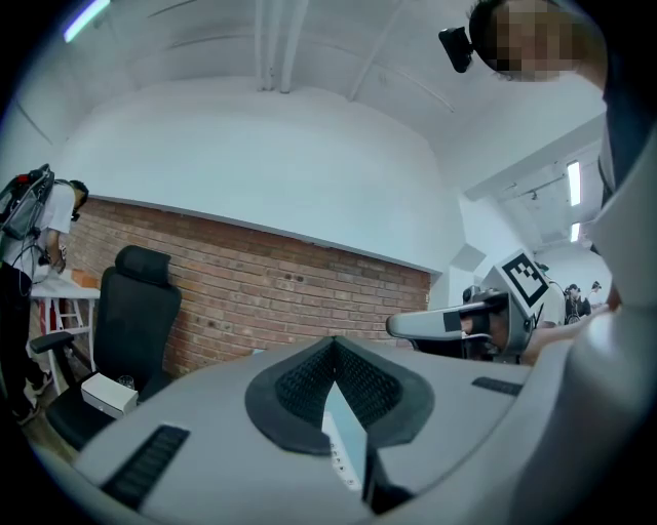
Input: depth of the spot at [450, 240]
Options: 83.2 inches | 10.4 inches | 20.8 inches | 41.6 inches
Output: 41.6 inches
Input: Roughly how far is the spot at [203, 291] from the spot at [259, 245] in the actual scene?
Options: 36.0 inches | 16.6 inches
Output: 16.6 inches
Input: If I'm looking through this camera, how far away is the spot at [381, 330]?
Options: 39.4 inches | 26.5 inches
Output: 39.4 inches
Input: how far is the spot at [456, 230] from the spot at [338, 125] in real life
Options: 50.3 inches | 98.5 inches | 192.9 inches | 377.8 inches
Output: 50.3 inches
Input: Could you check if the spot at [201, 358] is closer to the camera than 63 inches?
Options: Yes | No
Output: Yes
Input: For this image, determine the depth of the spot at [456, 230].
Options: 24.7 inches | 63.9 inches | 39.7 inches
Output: 39.7 inches
